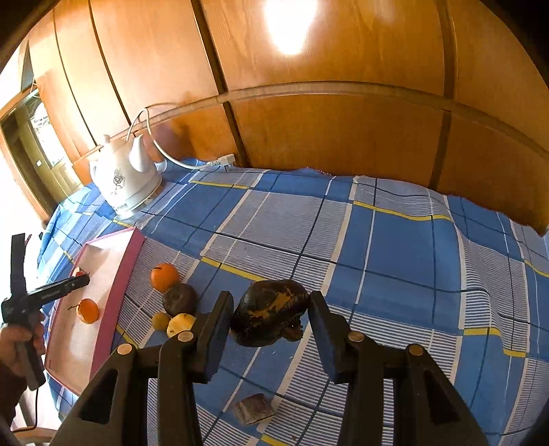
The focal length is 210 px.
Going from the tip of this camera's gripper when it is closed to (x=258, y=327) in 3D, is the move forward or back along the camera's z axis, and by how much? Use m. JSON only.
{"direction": "back", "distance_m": 0.030}

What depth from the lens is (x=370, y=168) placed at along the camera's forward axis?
1.090ft

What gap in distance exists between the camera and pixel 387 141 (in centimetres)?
27.9

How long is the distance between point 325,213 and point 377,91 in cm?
21.1

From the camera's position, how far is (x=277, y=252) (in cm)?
26.8

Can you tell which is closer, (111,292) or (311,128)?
(111,292)

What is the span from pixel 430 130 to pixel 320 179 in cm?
21.3

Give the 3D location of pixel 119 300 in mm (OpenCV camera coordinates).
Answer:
(-225, 91, 248)

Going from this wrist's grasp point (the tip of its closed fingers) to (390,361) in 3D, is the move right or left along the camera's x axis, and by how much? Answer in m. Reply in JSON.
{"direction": "right", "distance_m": 0.047}

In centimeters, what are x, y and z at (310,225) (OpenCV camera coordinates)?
(5.5, -2.0, 28.7)

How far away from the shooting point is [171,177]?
0.489 metres

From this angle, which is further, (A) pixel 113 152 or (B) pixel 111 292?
(A) pixel 113 152

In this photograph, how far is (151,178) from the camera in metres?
0.419

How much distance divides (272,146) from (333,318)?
1.214 ft

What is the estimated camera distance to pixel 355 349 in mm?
70

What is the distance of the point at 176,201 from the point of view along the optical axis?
0.397 metres

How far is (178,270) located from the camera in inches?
11.06

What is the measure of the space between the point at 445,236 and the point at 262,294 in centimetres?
26.1

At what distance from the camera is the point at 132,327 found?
8.91 inches

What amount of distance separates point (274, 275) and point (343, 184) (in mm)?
188

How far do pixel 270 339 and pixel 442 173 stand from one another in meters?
0.379

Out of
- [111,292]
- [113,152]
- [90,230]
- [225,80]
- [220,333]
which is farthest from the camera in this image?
[90,230]

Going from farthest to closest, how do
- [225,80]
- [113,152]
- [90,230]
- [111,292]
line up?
1. [90,230]
2. [113,152]
3. [225,80]
4. [111,292]

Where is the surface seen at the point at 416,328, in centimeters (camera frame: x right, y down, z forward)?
(15.1, 9.2, 16.5)

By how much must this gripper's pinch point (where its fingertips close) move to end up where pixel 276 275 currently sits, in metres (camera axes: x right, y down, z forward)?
(0.007, 0.006, 0.118)

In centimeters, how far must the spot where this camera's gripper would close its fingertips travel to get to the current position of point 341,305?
11.2

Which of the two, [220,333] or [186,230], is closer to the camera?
[220,333]
